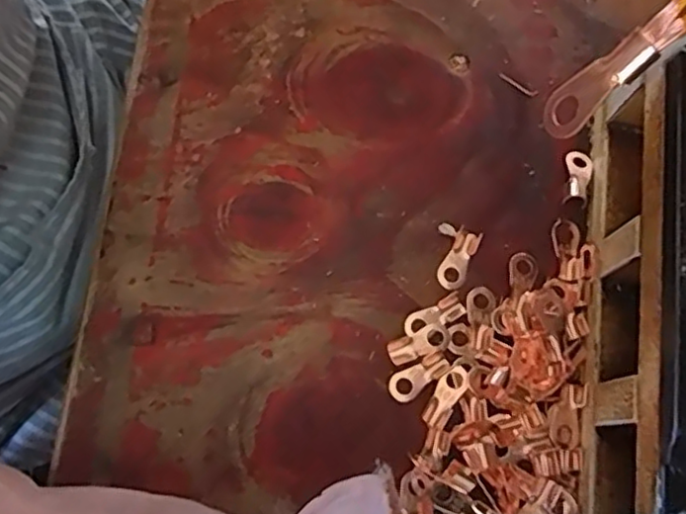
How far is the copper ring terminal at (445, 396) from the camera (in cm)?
25.4
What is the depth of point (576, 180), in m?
0.280
